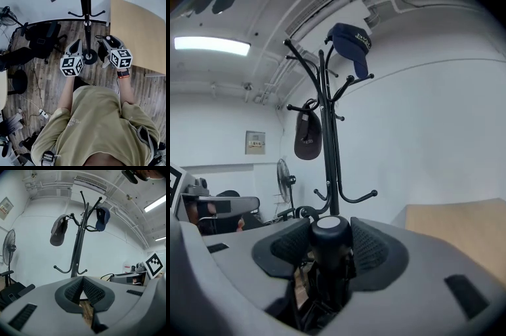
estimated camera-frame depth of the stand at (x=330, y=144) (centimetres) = 31
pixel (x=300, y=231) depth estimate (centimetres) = 8
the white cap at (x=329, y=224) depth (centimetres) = 10
